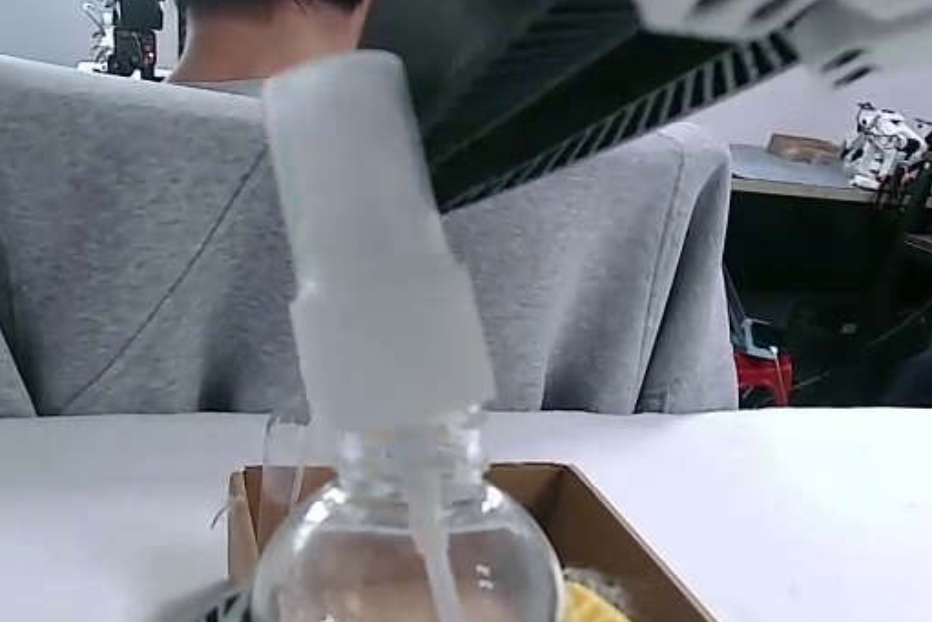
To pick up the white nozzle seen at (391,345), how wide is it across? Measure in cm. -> 1.8 centimetres
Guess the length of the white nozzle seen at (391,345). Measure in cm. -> 4.4 centimetres
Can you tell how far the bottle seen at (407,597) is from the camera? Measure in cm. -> 10.1 centimetres
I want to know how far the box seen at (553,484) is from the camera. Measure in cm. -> 39.9 centimetres
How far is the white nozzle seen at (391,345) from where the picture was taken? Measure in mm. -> 97 millimetres
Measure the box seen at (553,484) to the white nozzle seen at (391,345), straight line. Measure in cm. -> 31.6 centimetres
